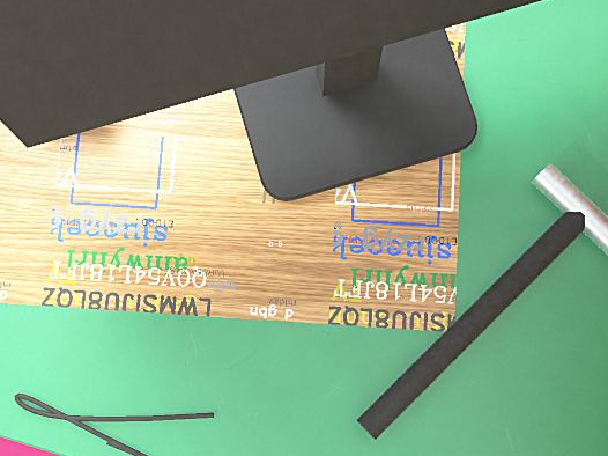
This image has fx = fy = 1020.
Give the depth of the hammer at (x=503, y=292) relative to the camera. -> 95.6 centimeters
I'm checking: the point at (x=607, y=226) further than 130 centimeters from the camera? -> No
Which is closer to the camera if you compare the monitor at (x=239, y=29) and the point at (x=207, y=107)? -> The monitor at (x=239, y=29)
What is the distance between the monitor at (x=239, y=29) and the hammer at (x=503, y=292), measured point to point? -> 36.7 centimeters
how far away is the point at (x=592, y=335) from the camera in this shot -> 97.3 centimeters
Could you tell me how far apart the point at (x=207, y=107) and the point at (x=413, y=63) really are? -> 20.9 centimeters
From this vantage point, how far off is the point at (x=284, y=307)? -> 97.9 centimeters
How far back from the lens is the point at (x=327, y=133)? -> 100.2 centimeters
